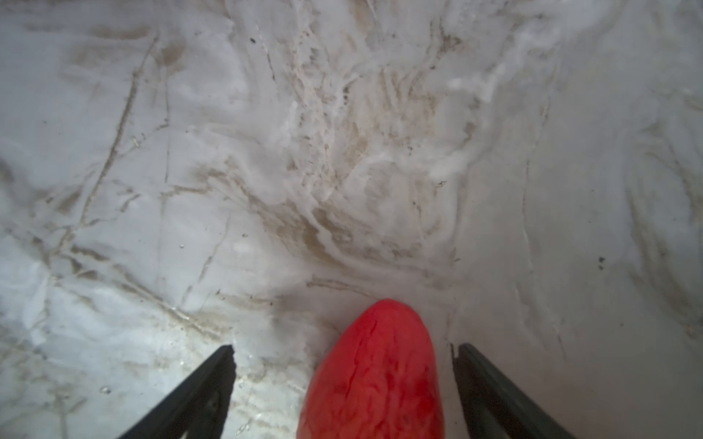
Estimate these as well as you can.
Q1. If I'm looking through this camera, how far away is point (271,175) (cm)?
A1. Approx. 12.1 centimetres.

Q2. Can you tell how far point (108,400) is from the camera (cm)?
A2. Approx. 11.2 centimetres.

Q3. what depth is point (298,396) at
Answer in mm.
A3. Approx. 119 millimetres.

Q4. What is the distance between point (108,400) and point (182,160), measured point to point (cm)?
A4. Approx. 10.8 centimetres.

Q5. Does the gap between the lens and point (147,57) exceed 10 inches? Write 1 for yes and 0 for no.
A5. 0

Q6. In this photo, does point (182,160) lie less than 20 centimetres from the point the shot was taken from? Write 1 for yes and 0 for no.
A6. 1

